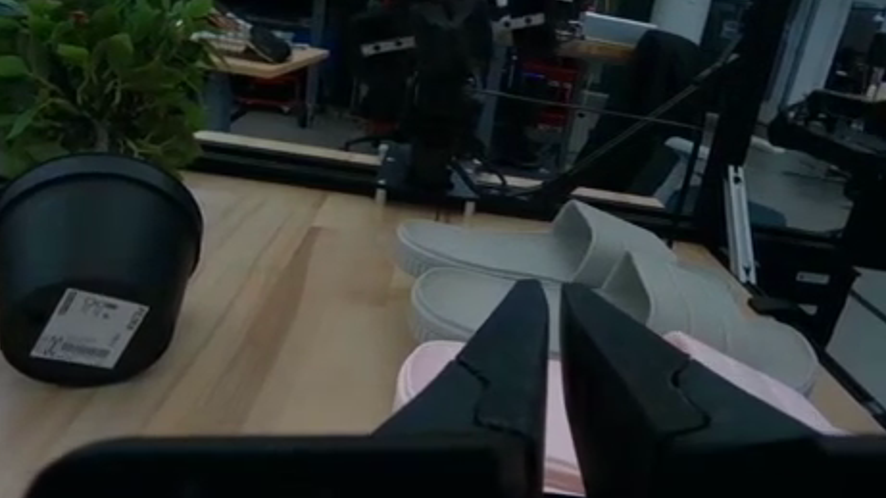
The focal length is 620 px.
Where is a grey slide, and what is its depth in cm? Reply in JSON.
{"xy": [677, 298], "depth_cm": 37.5}
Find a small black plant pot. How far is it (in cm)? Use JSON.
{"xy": [97, 216], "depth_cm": 35.4}
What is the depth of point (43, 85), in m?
0.517
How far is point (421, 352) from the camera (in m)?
0.319
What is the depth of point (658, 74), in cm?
217.8
